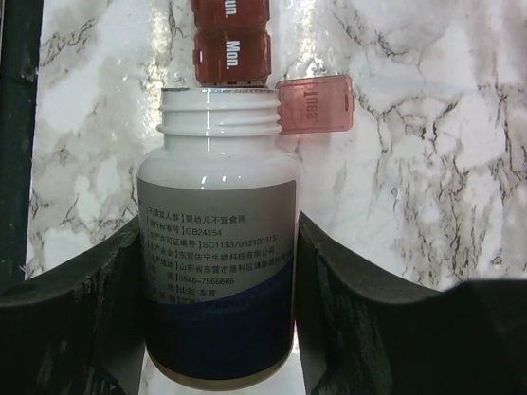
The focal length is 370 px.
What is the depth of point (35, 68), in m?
0.233
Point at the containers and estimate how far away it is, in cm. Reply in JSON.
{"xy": [231, 30], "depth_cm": 19.3}
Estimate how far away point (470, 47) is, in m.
0.211
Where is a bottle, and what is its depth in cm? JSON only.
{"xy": [218, 177], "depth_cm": 9.7}
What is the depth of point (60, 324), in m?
0.065
